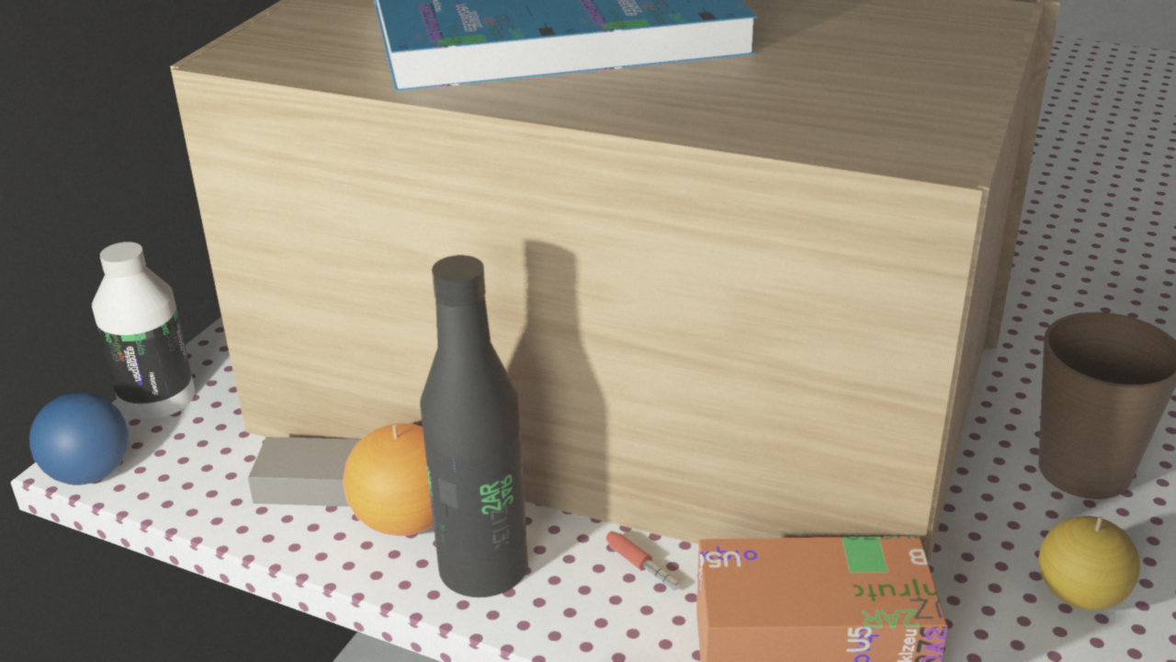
The estimated distance from the plug seen at (638, 558) to the block seen at (300, 472) is 24.8 centimeters.
The bottle seen at (141, 336) has a depth from the camera of 98.2 centimeters.
The estimated depth of the cup seen at (1096, 413) from the camera is 87.4 centimeters.
The camera sees point (138, 258) at a depth of 96.9 centimeters.
